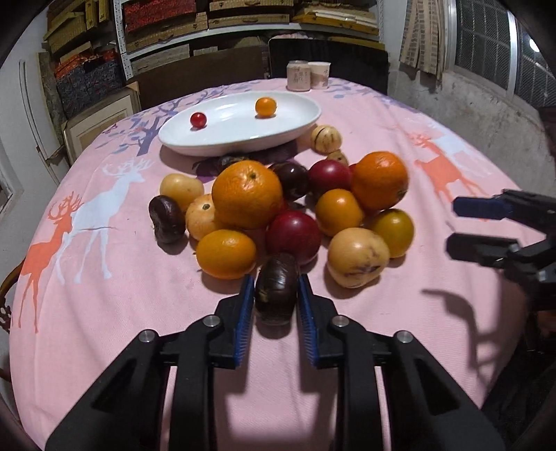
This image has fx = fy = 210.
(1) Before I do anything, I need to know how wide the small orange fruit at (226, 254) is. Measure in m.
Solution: That'd be about 0.040 meters.
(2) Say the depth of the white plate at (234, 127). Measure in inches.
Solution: 12.5 inches, roughly.
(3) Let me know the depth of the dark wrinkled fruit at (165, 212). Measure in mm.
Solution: Around 151 millimeters.
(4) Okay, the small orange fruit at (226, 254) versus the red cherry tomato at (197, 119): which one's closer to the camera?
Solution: the small orange fruit
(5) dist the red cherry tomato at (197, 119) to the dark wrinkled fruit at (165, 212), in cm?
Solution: Looks like 23.8 centimeters.
